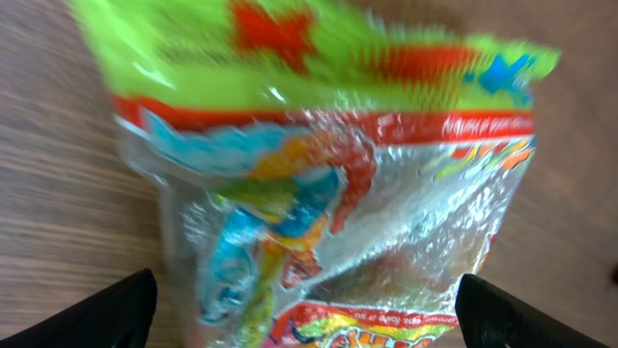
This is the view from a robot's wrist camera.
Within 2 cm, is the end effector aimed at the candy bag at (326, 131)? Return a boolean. False
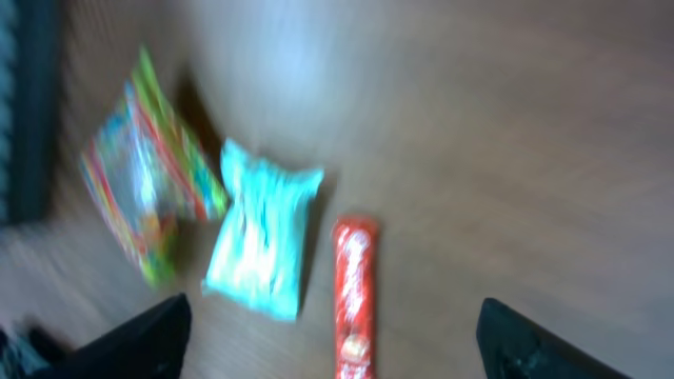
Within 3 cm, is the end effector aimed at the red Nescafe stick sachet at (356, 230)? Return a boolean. False
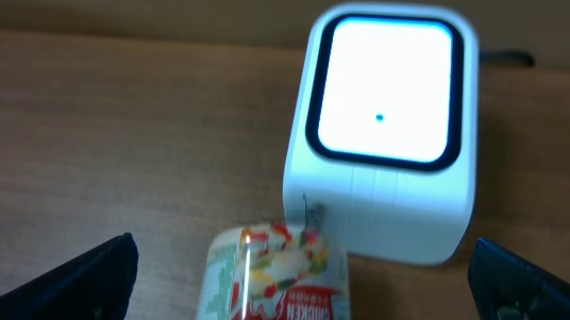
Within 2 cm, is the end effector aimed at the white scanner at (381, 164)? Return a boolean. False
